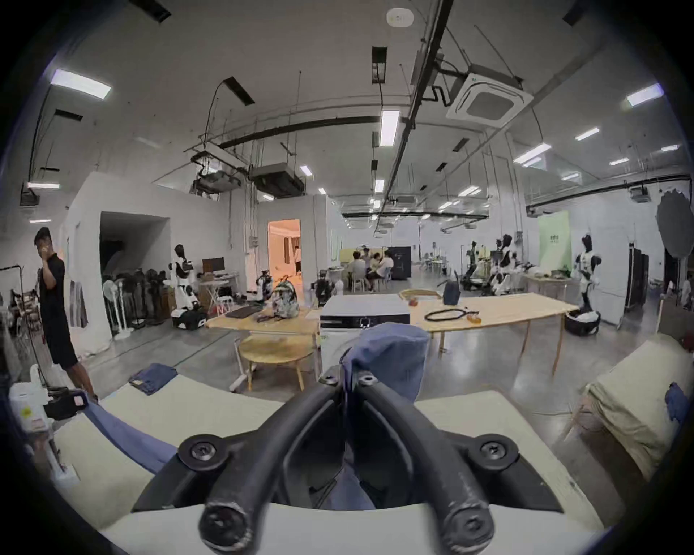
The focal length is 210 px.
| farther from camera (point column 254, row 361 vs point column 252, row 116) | point column 252, row 116 |
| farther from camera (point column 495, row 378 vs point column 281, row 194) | point column 281, row 194 |
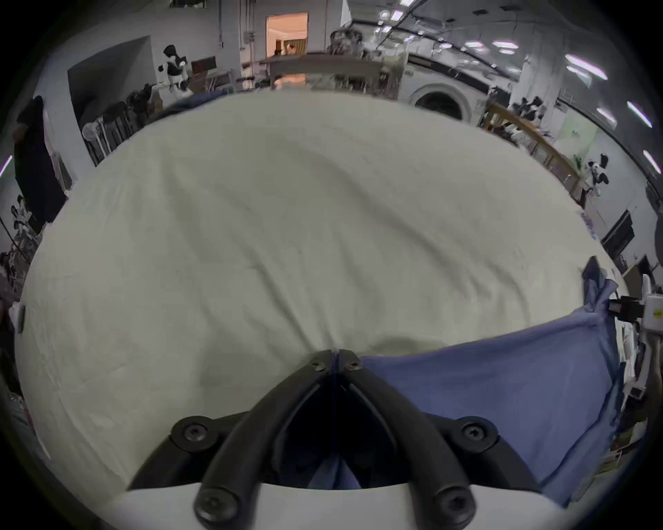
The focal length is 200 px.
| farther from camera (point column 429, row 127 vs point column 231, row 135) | point column 429, row 127 |
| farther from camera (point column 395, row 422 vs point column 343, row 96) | point column 343, row 96 |
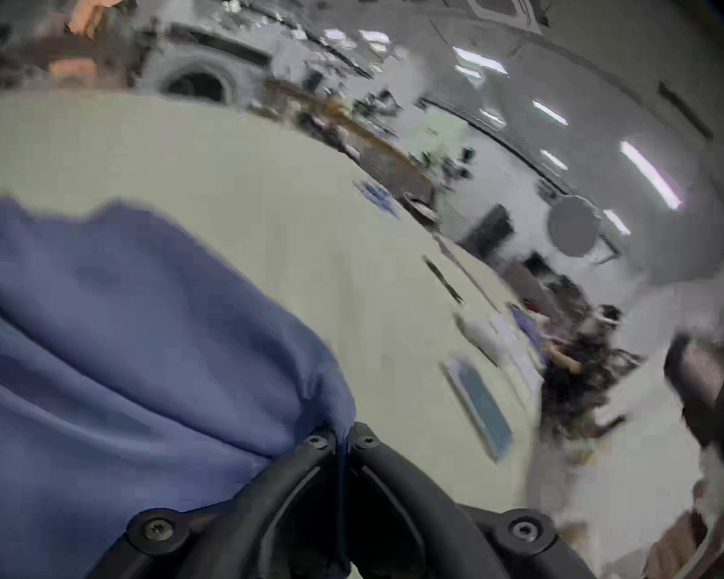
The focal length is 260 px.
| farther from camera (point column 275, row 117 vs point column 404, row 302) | point column 275, row 117 |
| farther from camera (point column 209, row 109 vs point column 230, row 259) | point column 209, row 109 |
